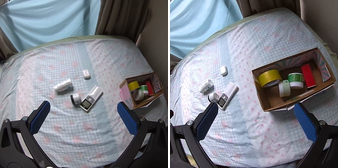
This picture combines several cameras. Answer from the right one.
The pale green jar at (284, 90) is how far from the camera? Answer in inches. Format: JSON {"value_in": 13.4}
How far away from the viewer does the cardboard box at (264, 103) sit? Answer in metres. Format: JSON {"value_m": 0.340}
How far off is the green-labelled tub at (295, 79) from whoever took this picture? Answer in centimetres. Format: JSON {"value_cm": 33.7}
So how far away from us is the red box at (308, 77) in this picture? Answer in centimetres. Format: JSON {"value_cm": 34.5}
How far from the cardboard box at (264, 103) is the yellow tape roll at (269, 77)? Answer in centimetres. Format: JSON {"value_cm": 10.2}
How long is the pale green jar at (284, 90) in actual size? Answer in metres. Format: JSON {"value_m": 0.067}
